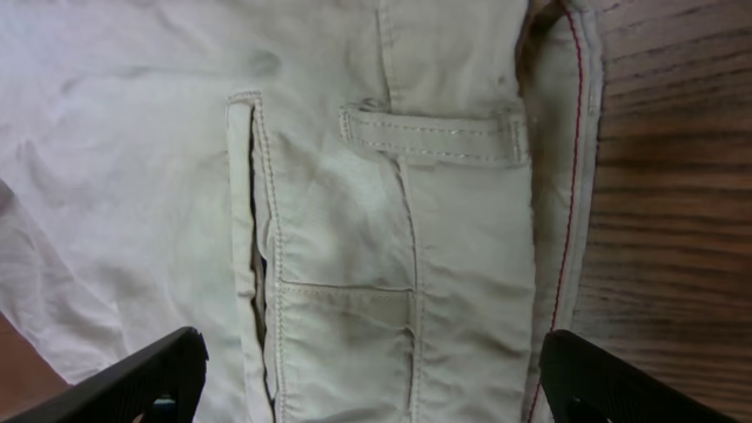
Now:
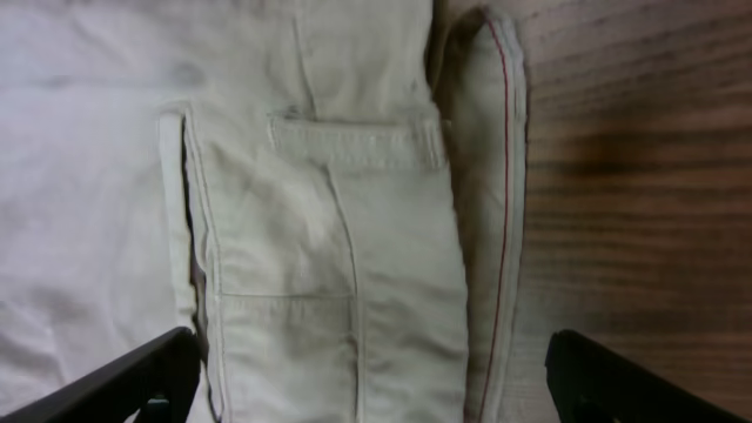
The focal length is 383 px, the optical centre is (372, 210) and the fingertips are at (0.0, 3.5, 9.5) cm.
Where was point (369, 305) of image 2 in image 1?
[429, 298]
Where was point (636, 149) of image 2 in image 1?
[722, 149]
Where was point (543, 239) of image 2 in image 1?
[607, 239]
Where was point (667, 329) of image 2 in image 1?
[745, 341]
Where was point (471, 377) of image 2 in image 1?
[529, 377]
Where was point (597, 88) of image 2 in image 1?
[681, 84]
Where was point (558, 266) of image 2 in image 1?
[623, 268]
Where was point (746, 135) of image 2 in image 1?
out of view
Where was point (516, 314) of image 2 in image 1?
[574, 315]
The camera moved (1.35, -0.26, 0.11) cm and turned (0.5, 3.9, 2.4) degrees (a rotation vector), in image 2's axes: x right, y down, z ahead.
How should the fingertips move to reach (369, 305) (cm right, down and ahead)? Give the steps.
Same point in image 1: (429, 298)
Lens distortion: small
Without the rotation = (429, 298) rotated by (-0.5, -3.9, -2.4) degrees = (406, 299)
Shift in x = 406 - 369 = 37 px
Pixels from centre = 406 - 372 = 34 px
Depth = (focal length * move right - pixels from centre * move ahead) / shift = (383 * 1.35 - 34 * 0.11) / 37 = (517.05 - 3.74) / 37 = 513.31 / 37 = 13.9 cm
Right of the camera = (x - centre x) * depth / focal length = (369 - 372) * 13.9 / 383 = -0.1 cm
Down from the camera = (y - centre y) * depth / focal length = (305 - 210) * 13.9 / 383 = 3.4 cm
From the fingertips = (right, down, depth) - fingertips = (-0.1, 3.4, 13.9) - (0.0, 3.5, 9.5) = (-0.1, -0.1, 4.4) cm
Between the fingers? no
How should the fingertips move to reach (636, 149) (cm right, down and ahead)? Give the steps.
Same point in image 1: (722, 149)
Lens distortion: small
Without the rotation = (722, 149) rotated by (-0.5, -3.9, -2.4) degrees = (674, 143)
Shift in x = 674 - 636 = 38 px
Pixels from centre = 674 - 372 = 302 px
Depth = (focal length * move right - pixels from centre * move ahead) / shift = (383 * 1.35 - 302 * 0.11) / 38 = (517.05 - 33.22) / 38 = 483.83 / 38 = 12.7 cm
Right of the camera = (x - centre x) * depth / focal length = (636 - 372) * 12.7 / 383 = 8.8 cm
Down from the camera = (y - centre y) * depth / focal length = (149 - 210) * 12.7 / 383 = -2.0 cm
From the fingertips = (right, down, depth) - fingertips = (8.8, -2.0, 12.7) - (0.0, 3.5, 9.5) = (8.8, -5.5, 3.2) cm
Between the fingers? no
